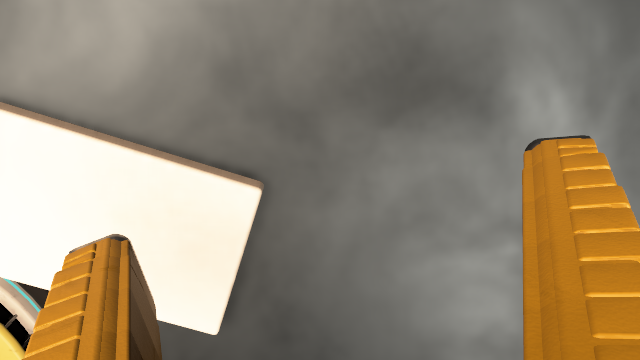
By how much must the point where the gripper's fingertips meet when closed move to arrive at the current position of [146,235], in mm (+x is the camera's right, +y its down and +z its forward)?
(-71, 7, 39)

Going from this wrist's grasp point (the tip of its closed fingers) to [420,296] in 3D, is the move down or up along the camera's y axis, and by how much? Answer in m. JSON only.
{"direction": "down", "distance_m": 0.035}

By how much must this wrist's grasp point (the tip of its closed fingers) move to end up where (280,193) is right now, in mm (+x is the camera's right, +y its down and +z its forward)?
(-19, -10, 44)

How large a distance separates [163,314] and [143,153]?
0.227 ft

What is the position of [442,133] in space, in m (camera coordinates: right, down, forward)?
(0.047, -0.018, 0.203)

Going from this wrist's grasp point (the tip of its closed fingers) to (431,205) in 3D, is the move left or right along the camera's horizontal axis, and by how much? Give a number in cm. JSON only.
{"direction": "right", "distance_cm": 4.2}

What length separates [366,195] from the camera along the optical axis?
0.212m

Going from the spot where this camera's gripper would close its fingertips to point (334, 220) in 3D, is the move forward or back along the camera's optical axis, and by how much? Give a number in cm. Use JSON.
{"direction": "forward", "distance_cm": 4.8}

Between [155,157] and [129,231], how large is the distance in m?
0.033

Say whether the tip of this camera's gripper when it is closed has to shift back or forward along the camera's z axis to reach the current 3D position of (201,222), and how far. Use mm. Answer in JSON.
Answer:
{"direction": "forward", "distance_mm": 37}

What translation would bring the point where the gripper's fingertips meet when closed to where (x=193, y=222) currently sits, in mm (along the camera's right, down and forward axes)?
(-52, 1, 37)

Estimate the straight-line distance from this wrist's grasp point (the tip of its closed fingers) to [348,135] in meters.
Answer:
0.049

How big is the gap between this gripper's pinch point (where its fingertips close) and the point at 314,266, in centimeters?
5.9

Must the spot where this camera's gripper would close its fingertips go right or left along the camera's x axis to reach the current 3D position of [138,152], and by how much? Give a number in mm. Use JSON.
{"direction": "left", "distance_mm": 70}

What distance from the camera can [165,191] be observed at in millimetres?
200

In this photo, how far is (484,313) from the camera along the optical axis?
0.230 m

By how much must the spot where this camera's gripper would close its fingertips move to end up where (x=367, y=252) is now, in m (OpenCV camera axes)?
(0.017, 0.015, 0.053)

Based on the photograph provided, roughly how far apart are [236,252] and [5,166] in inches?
3.59

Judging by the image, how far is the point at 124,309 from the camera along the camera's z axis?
12.2cm

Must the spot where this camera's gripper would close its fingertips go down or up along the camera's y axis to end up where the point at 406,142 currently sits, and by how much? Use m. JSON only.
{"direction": "up", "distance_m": 0.029}
